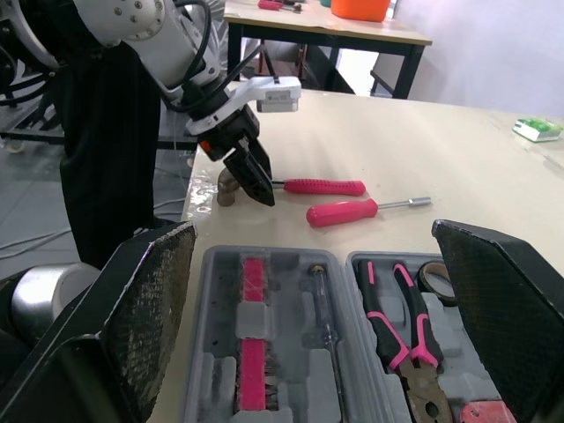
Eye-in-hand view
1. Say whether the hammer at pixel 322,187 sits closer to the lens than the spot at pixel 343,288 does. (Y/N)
N.
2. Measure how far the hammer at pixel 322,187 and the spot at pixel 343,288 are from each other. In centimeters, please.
I'd say 15.5 cm.
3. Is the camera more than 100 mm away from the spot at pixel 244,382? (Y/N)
Y.
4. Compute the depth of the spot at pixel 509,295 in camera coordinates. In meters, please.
0.068 m from the camera.
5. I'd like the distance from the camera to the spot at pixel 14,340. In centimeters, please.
Estimated at 28.3 cm.
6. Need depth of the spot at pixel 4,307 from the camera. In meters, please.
About 0.310 m.
